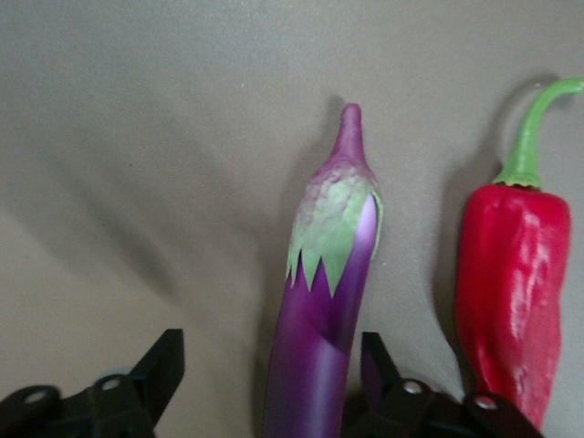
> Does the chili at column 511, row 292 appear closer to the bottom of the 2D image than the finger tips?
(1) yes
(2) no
(2)
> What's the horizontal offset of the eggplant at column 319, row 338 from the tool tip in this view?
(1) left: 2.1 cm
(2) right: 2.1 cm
(2)
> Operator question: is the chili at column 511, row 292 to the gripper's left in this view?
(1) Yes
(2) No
(2)
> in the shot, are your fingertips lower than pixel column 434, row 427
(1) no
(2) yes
(1)
